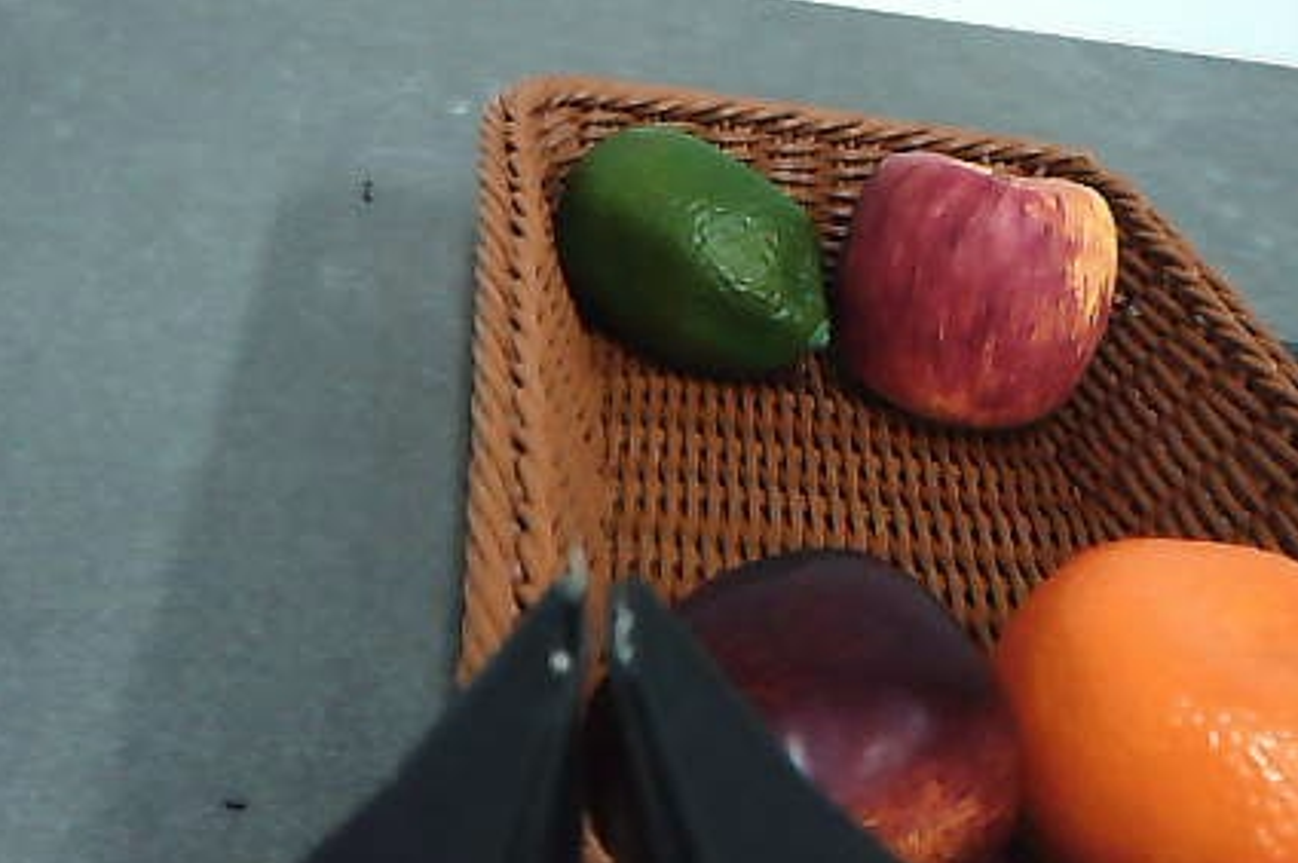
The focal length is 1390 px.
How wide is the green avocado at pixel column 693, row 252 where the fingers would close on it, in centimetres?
Roughly 5.7 cm.
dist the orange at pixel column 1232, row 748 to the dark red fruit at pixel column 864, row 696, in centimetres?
Just about 5.9 cm.
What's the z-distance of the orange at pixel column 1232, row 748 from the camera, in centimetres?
21.5 cm from the camera.
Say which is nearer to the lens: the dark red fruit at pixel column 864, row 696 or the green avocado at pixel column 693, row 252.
The dark red fruit is nearer the lens.
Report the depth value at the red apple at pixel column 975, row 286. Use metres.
I'd say 0.343 m.
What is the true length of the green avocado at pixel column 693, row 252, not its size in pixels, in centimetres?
Around 8.3 cm, longest side.
